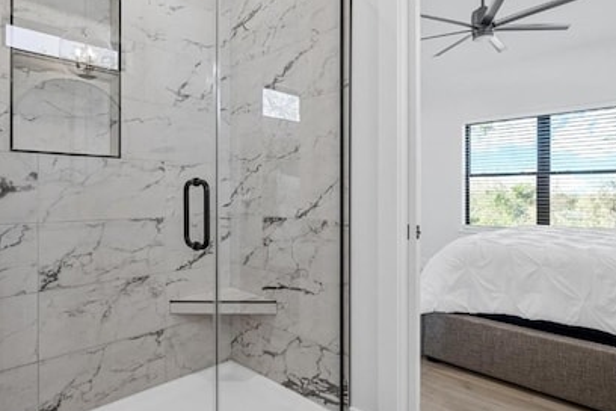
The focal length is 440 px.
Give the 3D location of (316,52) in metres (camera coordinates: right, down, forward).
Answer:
(0.03, -0.74, 2.09)

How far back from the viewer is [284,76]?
2.13 m

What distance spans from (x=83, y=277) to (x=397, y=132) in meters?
1.58

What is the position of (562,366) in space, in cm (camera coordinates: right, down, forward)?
(129, 82, 235)

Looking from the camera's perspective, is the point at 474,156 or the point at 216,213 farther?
the point at 474,156

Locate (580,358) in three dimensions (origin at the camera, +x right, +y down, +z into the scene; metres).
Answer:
(1.34, 0.75, 2.29)

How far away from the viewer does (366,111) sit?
1954 mm

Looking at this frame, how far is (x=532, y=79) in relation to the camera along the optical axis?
5.23 meters

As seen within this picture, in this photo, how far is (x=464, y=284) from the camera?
2.80 m

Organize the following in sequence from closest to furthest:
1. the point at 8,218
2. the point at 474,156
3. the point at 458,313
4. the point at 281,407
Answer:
the point at 8,218
the point at 281,407
the point at 458,313
the point at 474,156

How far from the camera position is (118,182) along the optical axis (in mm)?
2115

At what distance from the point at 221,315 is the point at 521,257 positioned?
176 centimetres

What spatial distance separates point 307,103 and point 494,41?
89.1 inches

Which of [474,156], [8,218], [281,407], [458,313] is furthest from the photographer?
[474,156]

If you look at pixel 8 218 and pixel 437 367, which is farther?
pixel 437 367

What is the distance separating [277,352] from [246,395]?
25 centimetres

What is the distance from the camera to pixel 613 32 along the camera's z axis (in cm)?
456

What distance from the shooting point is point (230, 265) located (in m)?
2.26

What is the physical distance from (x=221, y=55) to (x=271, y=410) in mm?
1806

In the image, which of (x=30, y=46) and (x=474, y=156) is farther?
(x=474, y=156)

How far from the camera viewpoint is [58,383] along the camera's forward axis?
1924 millimetres

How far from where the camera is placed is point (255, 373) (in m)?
2.29

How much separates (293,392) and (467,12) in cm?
356
